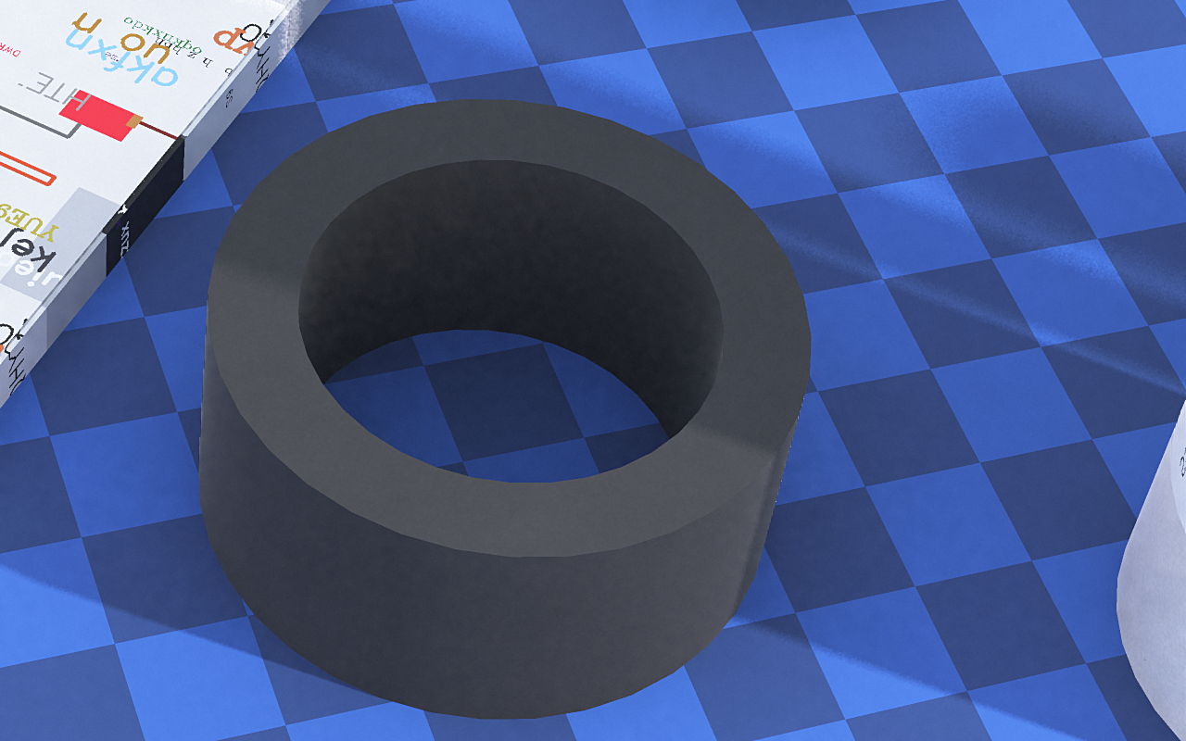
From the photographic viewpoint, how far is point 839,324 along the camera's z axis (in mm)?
657

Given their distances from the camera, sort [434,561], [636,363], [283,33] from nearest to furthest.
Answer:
[434,561], [636,363], [283,33]

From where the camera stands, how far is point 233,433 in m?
0.568

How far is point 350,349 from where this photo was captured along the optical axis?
2.071 ft

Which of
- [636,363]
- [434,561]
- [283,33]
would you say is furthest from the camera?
[283,33]

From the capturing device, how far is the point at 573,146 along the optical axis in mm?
612

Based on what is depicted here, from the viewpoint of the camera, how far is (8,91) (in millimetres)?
651

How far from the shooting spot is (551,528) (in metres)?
0.553

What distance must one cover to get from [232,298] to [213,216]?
0.263 ft

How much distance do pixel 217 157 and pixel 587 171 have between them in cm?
9.4

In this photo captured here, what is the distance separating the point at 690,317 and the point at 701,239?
0.016m

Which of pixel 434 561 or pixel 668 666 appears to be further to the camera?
pixel 668 666

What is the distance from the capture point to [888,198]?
0.681m

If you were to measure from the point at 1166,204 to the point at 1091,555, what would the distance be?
9.8 centimetres

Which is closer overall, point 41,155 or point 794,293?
point 794,293

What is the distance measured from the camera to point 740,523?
1.884 ft

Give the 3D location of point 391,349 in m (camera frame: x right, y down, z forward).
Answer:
(-0.039, -0.004, 0.638)

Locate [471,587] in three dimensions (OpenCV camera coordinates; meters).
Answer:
(-0.021, 0.037, 0.556)

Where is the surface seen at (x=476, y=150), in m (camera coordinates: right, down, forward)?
(-0.022, -0.041, 0.608)

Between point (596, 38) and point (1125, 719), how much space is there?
193mm

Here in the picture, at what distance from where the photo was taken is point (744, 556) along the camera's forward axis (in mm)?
589

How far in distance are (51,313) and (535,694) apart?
121mm

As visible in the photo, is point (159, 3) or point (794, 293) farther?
point (159, 3)
